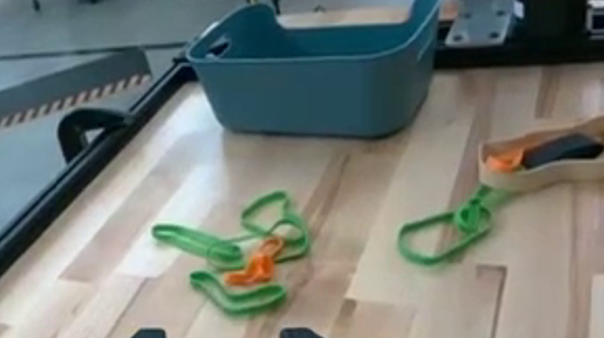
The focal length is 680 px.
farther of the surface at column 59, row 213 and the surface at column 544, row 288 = the surface at column 59, row 213
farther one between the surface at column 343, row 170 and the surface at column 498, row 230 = the surface at column 343, row 170
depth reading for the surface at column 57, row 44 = 387.0 cm
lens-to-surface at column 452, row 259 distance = 44.7 cm
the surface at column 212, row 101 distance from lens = 62.2 cm
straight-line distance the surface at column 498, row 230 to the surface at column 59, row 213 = 35.0 cm
